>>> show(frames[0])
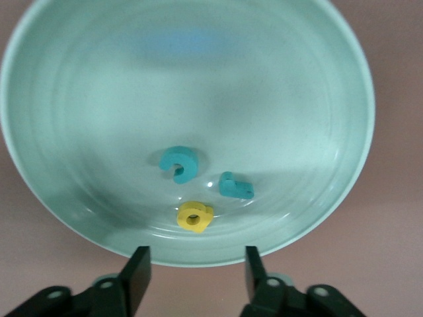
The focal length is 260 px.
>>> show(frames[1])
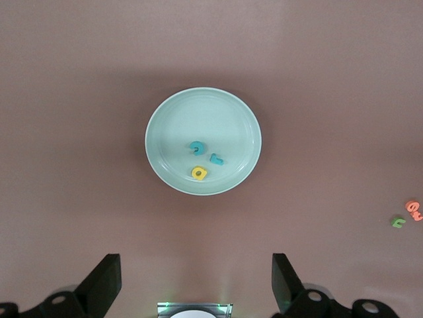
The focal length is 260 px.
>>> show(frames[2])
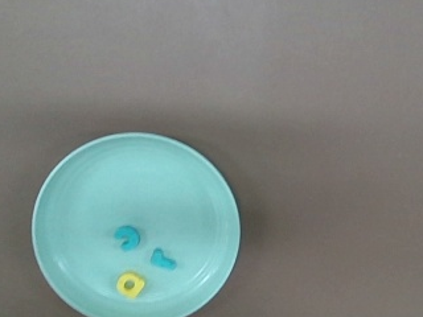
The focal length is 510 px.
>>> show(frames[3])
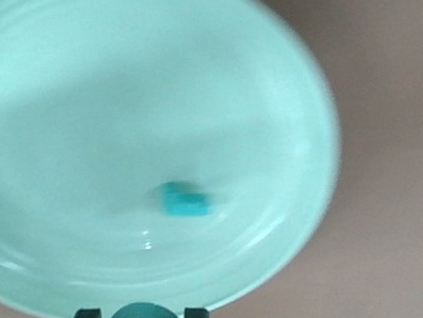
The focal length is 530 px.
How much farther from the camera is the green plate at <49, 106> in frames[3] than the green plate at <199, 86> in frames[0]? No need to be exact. 0.09m
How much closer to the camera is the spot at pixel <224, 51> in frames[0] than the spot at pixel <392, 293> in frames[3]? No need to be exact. 0.20m
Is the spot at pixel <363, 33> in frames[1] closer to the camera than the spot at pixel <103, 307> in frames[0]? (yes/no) No
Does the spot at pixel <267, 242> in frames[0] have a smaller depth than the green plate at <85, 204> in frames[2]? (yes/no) Yes
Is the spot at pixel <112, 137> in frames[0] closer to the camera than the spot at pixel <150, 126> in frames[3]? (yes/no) Yes
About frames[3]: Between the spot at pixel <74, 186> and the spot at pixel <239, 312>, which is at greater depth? The spot at pixel <239, 312>
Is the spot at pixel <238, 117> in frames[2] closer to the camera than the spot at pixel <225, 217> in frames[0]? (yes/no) No
